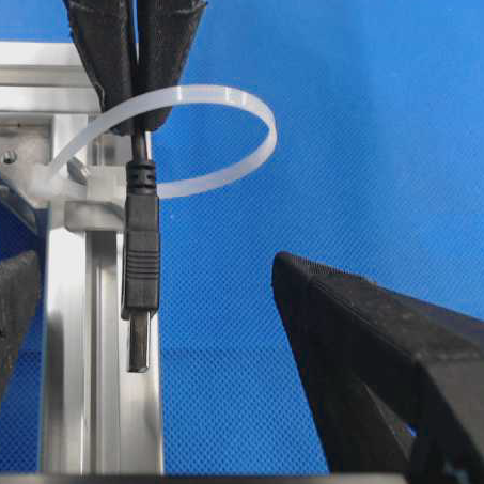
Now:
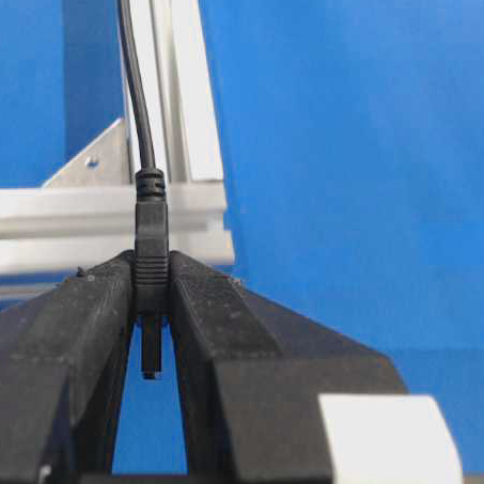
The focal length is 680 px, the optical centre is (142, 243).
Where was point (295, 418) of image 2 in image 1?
on the gripper
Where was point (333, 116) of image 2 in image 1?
out of view
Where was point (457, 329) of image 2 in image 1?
out of view
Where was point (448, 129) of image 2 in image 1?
out of view
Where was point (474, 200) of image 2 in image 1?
out of view
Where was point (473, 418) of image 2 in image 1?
out of view
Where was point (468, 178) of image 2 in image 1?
out of view
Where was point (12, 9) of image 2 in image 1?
out of view
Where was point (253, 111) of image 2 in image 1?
out of view
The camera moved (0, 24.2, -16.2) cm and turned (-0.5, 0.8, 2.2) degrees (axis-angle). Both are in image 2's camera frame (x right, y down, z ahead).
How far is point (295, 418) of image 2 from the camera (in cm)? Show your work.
In image 1: it moves with the camera, so can't triangulate
Depth by eye: about 6.6 cm
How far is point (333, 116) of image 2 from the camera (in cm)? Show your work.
In image 1: out of view, so can't triangulate
Depth by eye: about 28.3 cm
